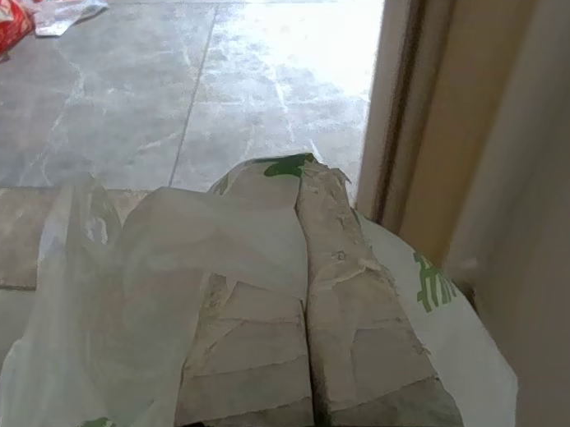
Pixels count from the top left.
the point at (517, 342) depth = 682 mm
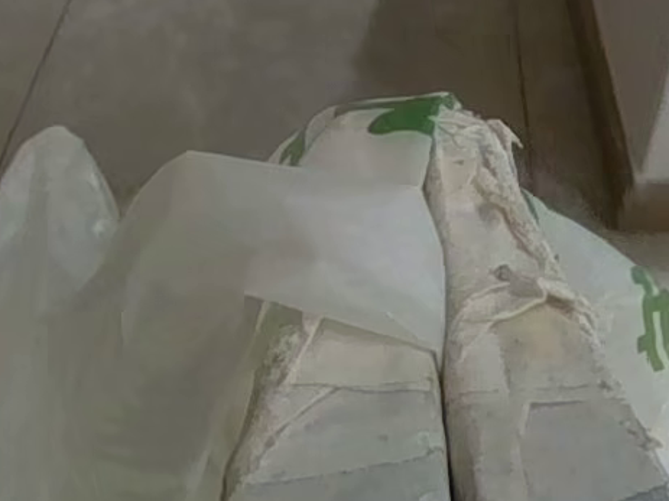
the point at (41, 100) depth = 1150 mm
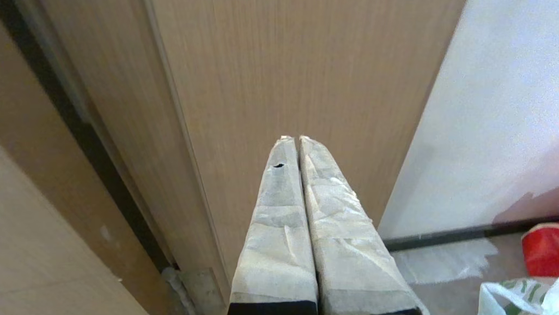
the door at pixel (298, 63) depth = 243 mm
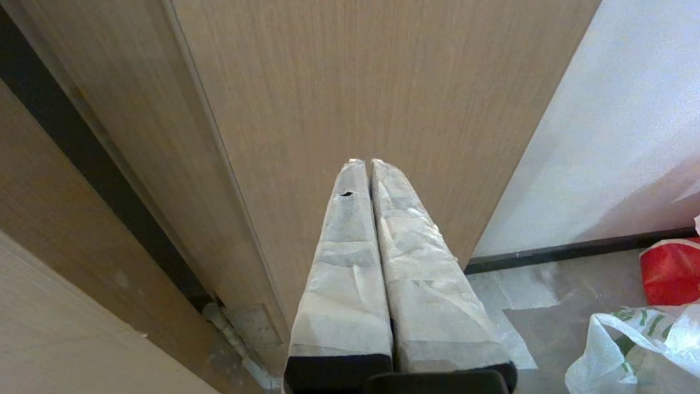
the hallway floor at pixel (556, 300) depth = 797 mm
